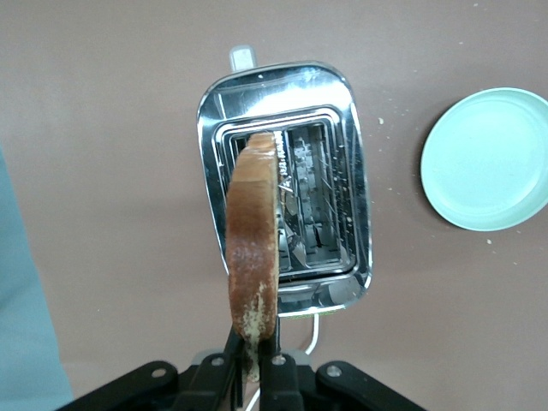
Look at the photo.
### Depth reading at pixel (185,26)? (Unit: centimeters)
45.0 cm

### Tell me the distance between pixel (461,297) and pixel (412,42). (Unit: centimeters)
39.6 cm

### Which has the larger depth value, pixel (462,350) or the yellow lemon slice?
The camera can't see the yellow lemon slice from here.

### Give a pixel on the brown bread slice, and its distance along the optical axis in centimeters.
(253,257), 11.7 cm

